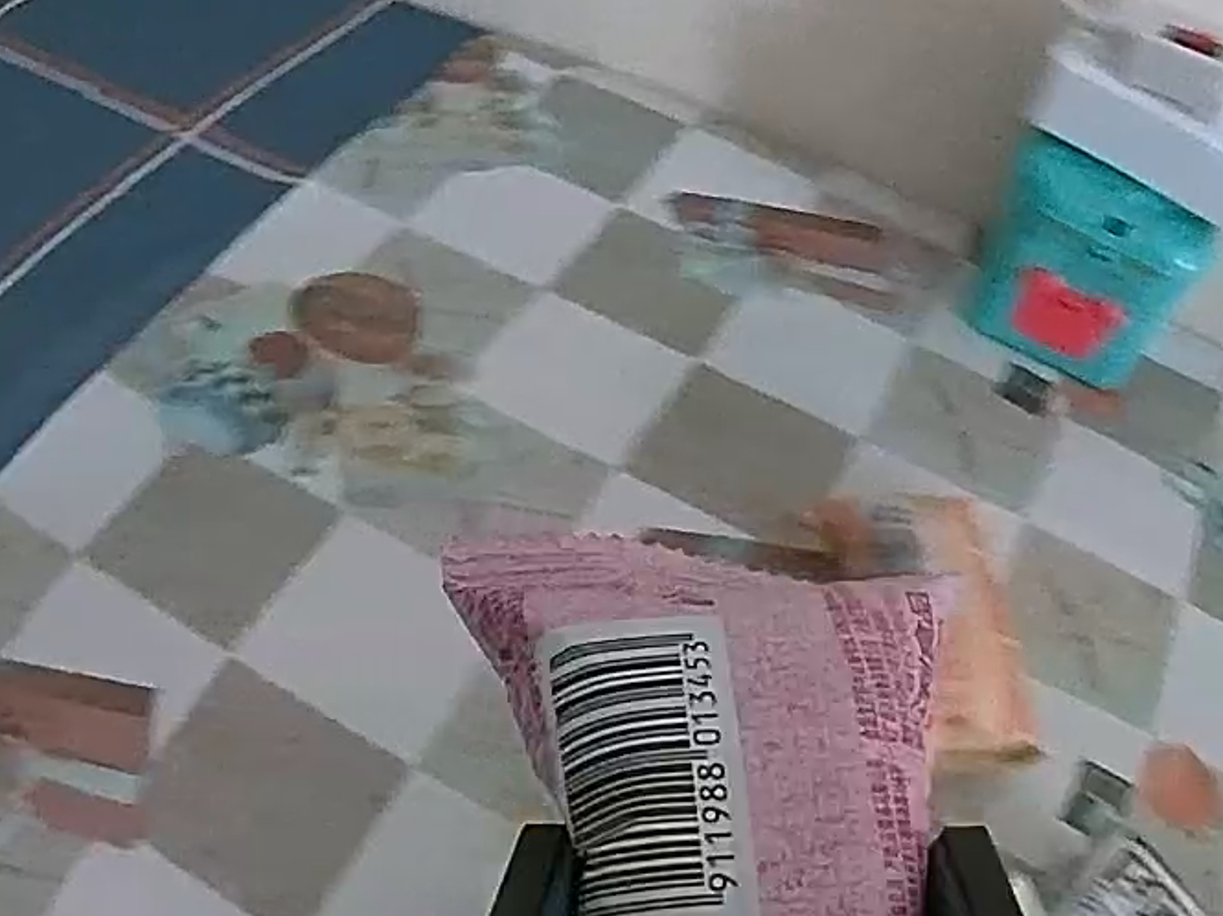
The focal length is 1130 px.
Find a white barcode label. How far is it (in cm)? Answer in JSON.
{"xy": [640, 696], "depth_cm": 11.2}
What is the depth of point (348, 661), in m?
0.312
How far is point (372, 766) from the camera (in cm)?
29.7
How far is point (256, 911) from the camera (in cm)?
26.7
